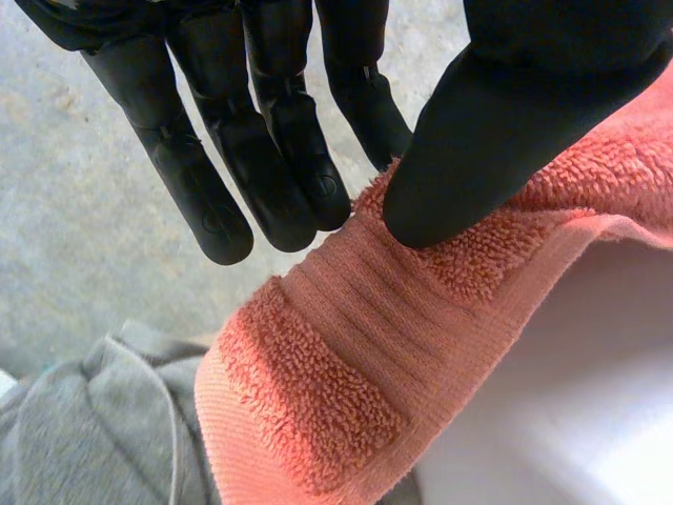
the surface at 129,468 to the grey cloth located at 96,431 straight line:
4.0 cm
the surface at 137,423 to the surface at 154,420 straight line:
1.4 cm
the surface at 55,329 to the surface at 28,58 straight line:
37.2 cm
